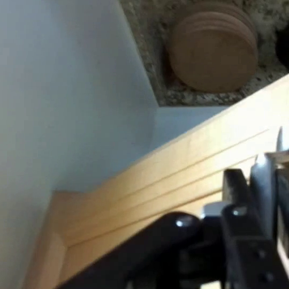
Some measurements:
Prompt: I'd like the distance from the camera to the silver bar handle at <266, 176>.
Response: 16 cm.

Prompt: What is the distance between point <29, 238> and the silver bar handle at <266, 176>, measured point to point?
Response: I get 35 cm.

Prompt: For this image, determine the depth of point <32, 37>.
Response: That's 47 cm.

Prompt: What distance is point <199, 224> from the camera at?
Response: 12 cm.

